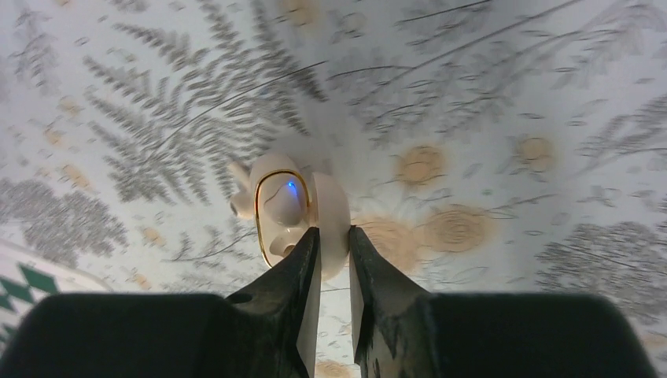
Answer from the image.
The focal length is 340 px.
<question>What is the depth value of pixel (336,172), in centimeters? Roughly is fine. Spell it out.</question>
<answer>Sixteen centimetres.</answer>
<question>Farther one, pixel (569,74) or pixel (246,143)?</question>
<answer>Pixel (246,143).</answer>
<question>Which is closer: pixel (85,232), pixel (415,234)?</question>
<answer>Pixel (415,234).</answer>
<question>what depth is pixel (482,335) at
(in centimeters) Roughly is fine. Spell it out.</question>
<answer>Three centimetres.</answer>
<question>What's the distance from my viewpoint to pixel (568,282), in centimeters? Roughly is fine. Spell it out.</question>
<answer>Seventeen centimetres.</answer>
